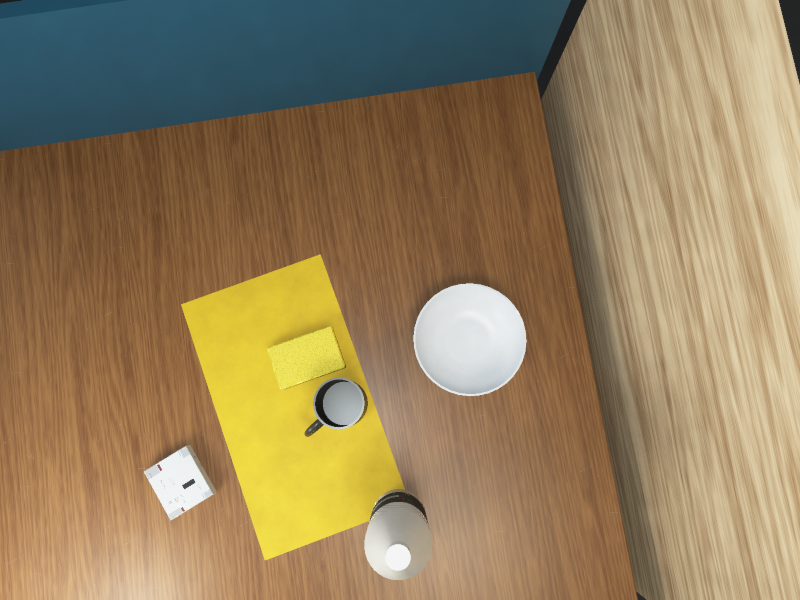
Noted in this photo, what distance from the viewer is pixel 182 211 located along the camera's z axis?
4.053 feet

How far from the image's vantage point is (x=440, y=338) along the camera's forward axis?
119.8 centimetres

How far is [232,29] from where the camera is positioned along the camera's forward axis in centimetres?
98.6

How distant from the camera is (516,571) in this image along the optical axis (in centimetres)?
114.9

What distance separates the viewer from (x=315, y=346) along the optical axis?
117.7 centimetres

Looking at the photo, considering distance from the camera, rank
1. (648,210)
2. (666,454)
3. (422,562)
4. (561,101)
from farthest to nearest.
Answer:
(561,101)
(666,454)
(648,210)
(422,562)

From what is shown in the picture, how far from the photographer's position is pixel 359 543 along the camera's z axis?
3.791ft

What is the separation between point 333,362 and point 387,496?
0.754ft

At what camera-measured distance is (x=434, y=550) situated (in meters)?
1.154

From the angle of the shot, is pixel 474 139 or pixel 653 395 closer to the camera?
pixel 653 395

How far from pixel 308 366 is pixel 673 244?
0.588 metres

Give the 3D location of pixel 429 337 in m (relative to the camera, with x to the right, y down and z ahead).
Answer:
(0.049, 0.062, 1.188)

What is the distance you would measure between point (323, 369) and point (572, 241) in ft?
1.812

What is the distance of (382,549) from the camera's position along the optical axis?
0.886 meters

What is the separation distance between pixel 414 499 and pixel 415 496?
5.2cm

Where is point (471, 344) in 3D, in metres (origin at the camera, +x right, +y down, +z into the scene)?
(0.119, 0.074, 1.197)

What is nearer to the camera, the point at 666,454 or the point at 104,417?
the point at 666,454
